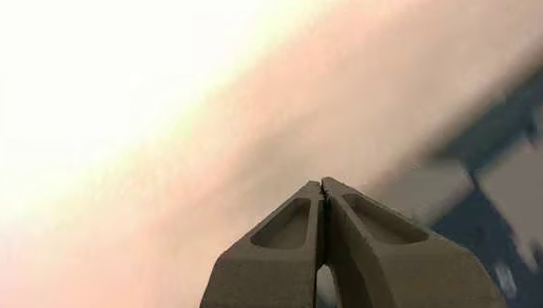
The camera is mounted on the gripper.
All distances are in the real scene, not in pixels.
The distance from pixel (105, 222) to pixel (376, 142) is 20.2 centimeters.
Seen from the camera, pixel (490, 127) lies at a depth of 22.0 centimeters.
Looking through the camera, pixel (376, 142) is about 30.6 centimeters away.
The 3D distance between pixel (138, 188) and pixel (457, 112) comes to 23.8 centimeters.
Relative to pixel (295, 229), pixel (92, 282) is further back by 20.9 centimeters.
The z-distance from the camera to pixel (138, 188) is 30.9 centimeters.
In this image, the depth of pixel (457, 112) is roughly 30.5 centimeters.
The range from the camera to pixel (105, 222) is 30.9 centimeters.
